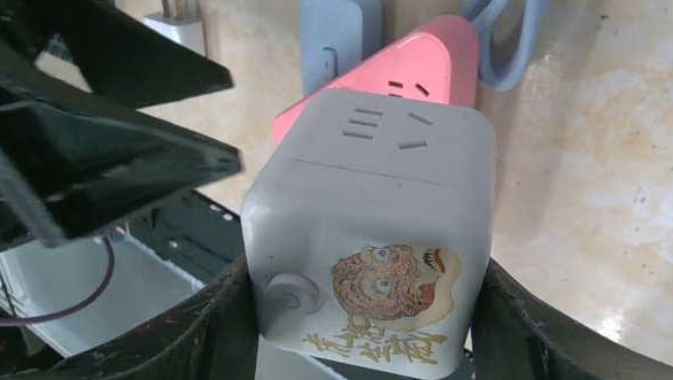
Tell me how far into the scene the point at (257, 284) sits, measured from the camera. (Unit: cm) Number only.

12.0

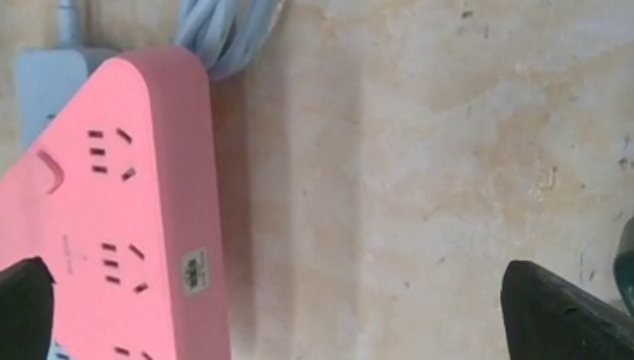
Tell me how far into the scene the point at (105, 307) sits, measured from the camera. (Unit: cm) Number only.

27.7

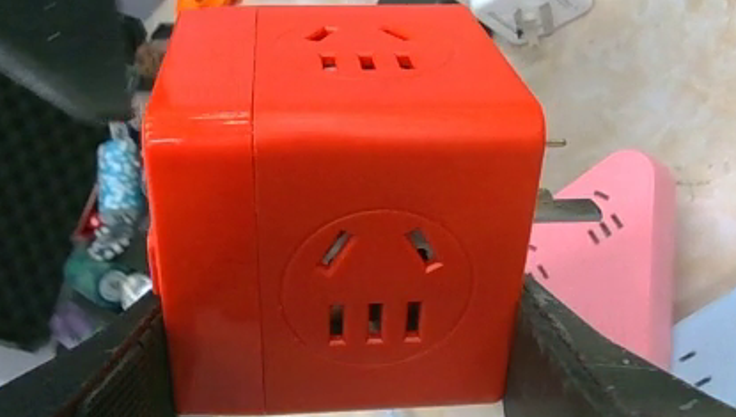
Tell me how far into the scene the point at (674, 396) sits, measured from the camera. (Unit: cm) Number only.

9.1

